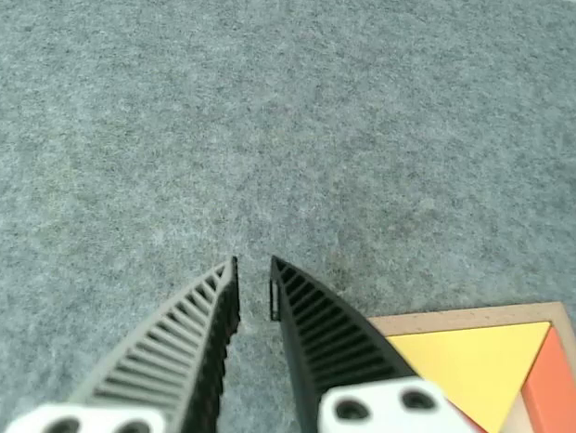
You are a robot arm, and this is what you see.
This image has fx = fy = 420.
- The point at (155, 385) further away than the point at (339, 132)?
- no
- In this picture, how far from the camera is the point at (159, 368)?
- about 8.8 centimeters
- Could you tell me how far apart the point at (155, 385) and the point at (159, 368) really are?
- about 0.7 centimeters
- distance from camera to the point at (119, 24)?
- about 27.6 centimeters
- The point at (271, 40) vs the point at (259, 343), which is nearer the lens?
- the point at (259, 343)
